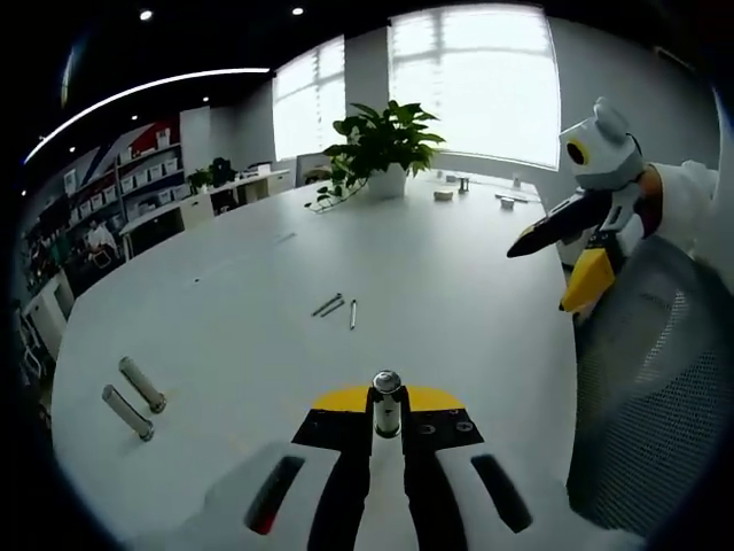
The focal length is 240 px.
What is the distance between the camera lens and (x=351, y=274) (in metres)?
0.367

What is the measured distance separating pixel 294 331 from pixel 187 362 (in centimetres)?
14.5

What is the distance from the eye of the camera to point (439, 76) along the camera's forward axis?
69.22 inches

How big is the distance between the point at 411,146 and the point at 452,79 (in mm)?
1918

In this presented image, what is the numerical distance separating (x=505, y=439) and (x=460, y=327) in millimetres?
138

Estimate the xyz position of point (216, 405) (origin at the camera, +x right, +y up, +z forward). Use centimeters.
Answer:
(-15.7, -11.8, 16.5)

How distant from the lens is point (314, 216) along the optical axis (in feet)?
2.169

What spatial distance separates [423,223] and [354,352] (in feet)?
1.383

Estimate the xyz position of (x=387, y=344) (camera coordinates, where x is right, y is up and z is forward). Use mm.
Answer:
(4, -67, 243)

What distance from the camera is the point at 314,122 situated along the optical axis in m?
2.863

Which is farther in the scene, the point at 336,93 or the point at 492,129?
the point at 336,93

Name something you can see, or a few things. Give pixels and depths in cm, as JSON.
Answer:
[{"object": "cotter pins", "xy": [336, 305], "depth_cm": 30.1}, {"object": "metal pin", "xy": [387, 387], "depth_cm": 10.8}]

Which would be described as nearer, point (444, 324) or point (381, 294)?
point (444, 324)

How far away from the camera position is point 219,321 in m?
0.270

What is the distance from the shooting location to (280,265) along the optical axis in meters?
0.402

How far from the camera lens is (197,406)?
0.521 feet

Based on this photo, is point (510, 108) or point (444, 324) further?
point (510, 108)

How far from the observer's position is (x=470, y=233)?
0.515 m
